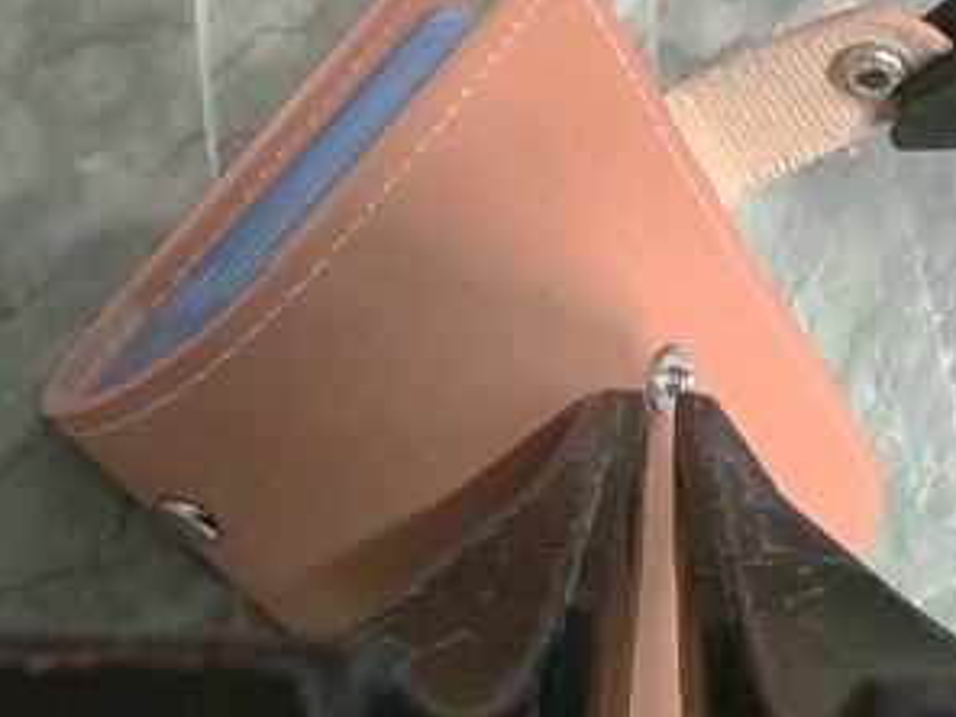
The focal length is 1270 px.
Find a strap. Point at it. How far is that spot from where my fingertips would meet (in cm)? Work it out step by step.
Where the fingertips would meet: pixel (675, 423), depth ~ 14.9 cm
Strap: pixel (786, 101), depth ~ 17.7 cm
Forward = object depth - fingertip depth = 17.7 - 14.9 = 2.8 cm
Right of the fingertips ~ 1.6 cm
Down from the fingertips ~ -4.1 cm
Distance = sqrt(forward**2 + right**2 + down**2) = sqrt(2.8**2 + 1.6**2 + (-4.1)**2) = 5.2 cm
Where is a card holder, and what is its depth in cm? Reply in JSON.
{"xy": [350, 360], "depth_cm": 12.6}
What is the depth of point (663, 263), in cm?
15.7
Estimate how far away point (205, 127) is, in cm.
13.3
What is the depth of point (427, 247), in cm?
13.0
